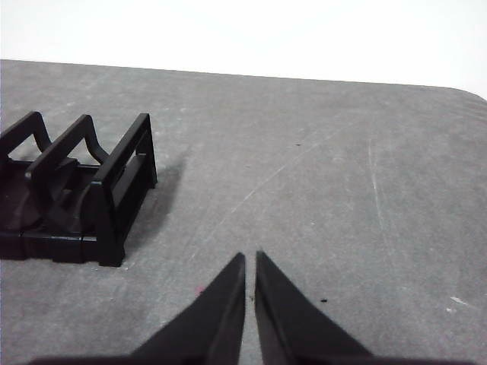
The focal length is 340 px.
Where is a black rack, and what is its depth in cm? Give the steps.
Position in the image: (41, 226)
Endpoints: (76, 262), (79, 118)
Size in pixels = sqrt((79 - 76)**2 + (262 - 118)**2) = 144 px
Actual size ~ 12.5 cm
Depth = focal length * actual size / size in pixels = 340 * 12.5 / 144 = 29.5 cm
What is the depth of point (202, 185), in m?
0.368
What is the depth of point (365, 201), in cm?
36.1
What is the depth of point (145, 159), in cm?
33.5
